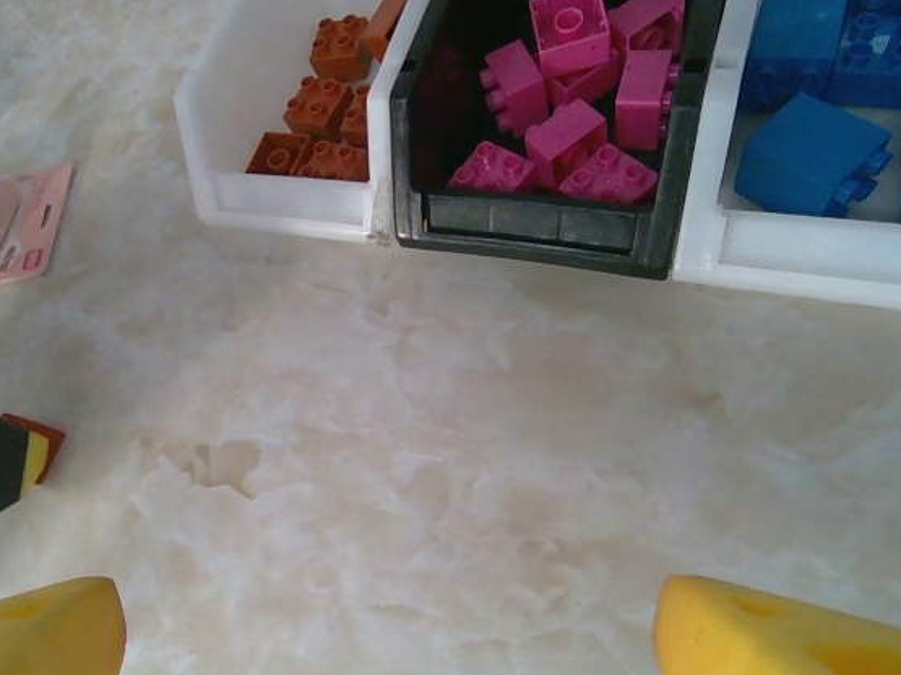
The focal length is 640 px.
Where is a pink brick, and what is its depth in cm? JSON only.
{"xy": [569, 17], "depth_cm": 29.6}
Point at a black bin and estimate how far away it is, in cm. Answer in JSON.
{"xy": [478, 13], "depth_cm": 30.8}
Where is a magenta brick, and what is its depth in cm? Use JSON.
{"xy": [611, 176], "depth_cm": 28.3}
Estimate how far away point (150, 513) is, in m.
0.322
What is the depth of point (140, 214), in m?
0.414
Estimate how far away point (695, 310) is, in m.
0.271
